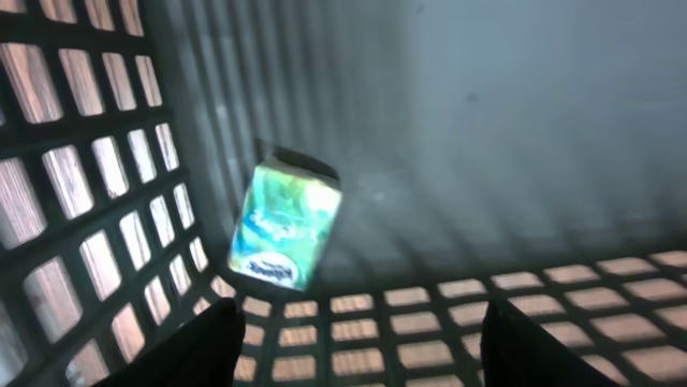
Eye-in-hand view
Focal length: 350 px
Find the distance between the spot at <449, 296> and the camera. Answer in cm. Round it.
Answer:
22 centimeters
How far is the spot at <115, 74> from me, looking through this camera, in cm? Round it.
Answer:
16 centimeters
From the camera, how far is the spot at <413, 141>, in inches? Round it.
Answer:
9 inches
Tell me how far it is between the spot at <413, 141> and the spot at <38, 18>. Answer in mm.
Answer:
183 millimeters
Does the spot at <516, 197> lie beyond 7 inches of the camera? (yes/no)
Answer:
yes
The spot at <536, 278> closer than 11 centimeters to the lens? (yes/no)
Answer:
no
